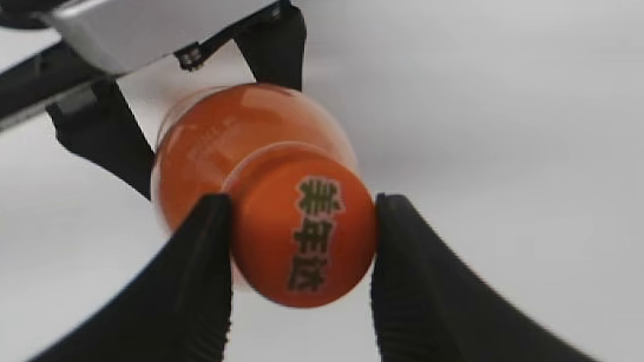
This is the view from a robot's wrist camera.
In the eye-in-hand camera, how far vertically is the orange cap at (x=304, y=229) from the gripper's approach line (millimetres)? Return JSON. Positive means up.
Answer: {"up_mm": 11}
